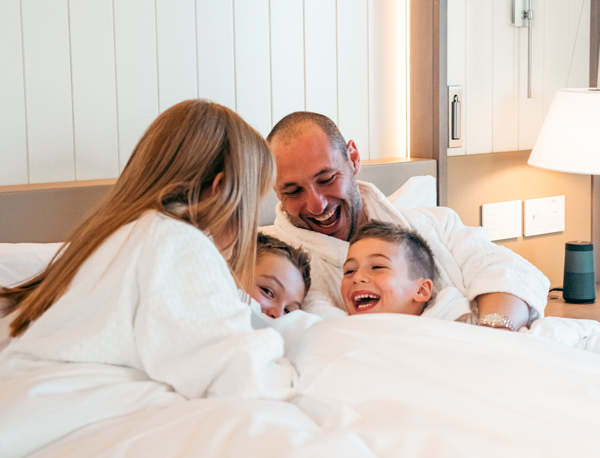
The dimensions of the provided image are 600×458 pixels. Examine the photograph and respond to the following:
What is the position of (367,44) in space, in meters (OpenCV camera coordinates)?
(0.23, -0.62, 2.03)

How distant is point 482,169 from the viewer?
2.24 meters

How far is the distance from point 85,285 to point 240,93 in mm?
1055

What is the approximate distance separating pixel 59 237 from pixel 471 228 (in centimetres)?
105

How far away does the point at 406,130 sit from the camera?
214 cm

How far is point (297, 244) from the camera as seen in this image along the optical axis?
155 cm

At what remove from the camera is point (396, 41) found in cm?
209

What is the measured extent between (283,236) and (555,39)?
5.03 feet

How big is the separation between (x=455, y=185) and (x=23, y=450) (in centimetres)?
174

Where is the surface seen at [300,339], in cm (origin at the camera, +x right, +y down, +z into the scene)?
(0, 19, 102)

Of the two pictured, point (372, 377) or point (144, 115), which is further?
point (144, 115)

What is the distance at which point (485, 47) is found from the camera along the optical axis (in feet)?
7.25

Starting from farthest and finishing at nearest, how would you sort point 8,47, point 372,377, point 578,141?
1. point 578,141
2. point 8,47
3. point 372,377

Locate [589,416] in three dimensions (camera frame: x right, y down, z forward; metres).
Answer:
(0.37, 0.24, 0.78)

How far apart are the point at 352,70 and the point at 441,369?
1345mm

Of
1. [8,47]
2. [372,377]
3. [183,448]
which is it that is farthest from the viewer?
[8,47]

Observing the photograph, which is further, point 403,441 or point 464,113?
point 464,113

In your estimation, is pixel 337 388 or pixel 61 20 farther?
pixel 61 20

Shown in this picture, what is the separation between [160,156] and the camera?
1.00m

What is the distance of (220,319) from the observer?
2.81 ft

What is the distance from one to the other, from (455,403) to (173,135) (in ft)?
1.97

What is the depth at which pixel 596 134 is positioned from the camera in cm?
194

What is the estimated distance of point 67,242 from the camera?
1.00m
